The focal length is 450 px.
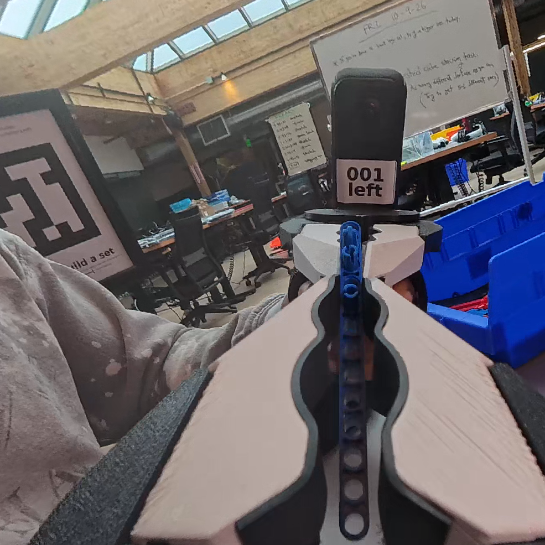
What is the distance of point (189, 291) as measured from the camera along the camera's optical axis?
150.51 inches

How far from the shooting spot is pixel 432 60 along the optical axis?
7.440 feet

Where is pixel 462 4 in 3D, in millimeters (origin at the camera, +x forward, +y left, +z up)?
(2171, -945, 1290)

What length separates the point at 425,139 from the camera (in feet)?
9.602

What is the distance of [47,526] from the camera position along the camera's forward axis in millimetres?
68

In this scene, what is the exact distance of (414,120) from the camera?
2.358 m

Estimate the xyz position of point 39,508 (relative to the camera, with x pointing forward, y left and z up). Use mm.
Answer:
(291, 137, -146)

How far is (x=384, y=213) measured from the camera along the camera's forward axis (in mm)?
269

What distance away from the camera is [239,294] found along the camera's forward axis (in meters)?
4.836

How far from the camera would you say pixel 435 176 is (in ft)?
9.815

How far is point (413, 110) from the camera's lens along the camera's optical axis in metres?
2.352

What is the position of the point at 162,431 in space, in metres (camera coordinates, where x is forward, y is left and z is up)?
(0.082, 0.018, -0.029)
